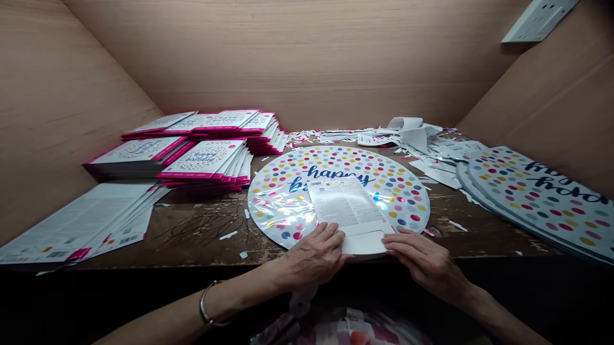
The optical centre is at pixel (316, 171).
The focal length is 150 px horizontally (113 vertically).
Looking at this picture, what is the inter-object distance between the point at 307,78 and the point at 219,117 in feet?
1.07

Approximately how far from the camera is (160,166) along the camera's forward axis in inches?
14.30

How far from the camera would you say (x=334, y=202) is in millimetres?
336

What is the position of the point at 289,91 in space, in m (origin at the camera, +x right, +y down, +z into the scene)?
(-0.093, -0.367, 0.521)

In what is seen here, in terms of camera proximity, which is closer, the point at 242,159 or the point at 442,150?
the point at 242,159

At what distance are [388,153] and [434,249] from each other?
38.8 cm

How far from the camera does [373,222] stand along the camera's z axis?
0.30 m

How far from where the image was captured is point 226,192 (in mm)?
379

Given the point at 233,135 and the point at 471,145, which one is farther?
the point at 471,145

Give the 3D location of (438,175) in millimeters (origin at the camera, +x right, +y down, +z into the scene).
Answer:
(340, 12, 421)

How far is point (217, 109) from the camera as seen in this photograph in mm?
585

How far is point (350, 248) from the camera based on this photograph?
26.0 centimetres

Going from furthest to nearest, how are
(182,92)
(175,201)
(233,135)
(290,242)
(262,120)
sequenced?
(182,92), (262,120), (233,135), (175,201), (290,242)

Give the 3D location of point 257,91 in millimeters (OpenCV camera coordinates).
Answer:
(-207, -373, 526)

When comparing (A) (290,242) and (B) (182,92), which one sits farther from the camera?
(B) (182,92)

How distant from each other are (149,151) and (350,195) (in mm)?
511

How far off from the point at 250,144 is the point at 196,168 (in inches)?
7.09

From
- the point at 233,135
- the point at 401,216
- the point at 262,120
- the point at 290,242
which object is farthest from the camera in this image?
the point at 262,120

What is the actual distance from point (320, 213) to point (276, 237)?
10.1 centimetres

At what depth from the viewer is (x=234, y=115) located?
0.48 m

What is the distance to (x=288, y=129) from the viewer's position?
2.100 feet

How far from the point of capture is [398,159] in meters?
0.49

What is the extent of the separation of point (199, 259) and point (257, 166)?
0.30m
